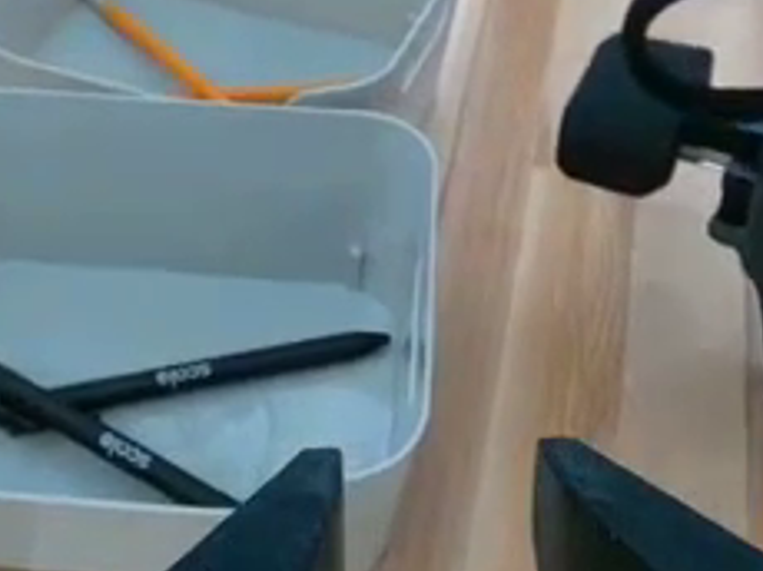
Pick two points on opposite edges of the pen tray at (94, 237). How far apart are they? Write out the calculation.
Actual size ≈ 15.2 cm
Edges: (52, 569), (85, 98)
Size in the image = sqrt((85 - 52)^2 + (569 - 98)^2) = 472 px
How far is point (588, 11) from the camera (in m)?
0.528
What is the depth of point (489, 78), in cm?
49.4
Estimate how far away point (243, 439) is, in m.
0.363
